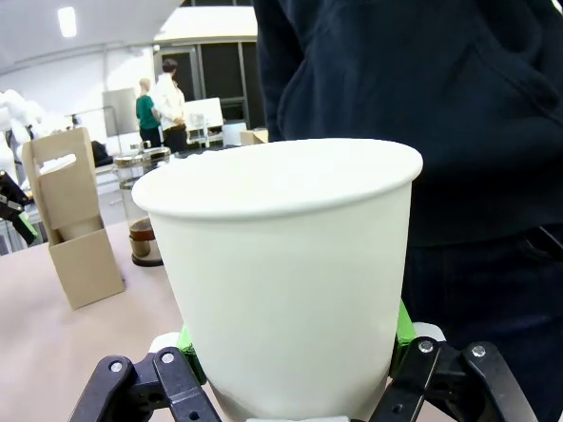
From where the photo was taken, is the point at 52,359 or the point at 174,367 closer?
the point at 174,367

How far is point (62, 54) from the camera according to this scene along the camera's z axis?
4642 mm

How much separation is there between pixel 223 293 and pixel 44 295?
20.01 inches

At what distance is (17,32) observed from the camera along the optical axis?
306.6 cm

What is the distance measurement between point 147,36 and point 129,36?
345mm

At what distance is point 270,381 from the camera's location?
84 millimetres

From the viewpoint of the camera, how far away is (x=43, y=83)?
4.595 metres

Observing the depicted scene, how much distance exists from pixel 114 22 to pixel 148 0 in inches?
33.12

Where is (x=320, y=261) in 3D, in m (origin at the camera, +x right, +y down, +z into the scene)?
(0.008, 0.010, 0.069)

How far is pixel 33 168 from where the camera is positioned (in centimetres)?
38.5

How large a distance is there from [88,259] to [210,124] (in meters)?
4.774

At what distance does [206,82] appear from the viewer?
6001mm

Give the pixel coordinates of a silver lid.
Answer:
(128, 161)

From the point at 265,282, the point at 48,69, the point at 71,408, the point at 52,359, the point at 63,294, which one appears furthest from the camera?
the point at 48,69

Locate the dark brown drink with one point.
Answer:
(145, 236)

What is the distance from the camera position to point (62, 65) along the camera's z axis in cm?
469.8

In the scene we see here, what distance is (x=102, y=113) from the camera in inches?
207.79

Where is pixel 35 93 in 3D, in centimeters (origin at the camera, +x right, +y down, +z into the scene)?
(-416.7, -198.2, 456.6)

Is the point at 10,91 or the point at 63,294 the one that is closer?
the point at 63,294
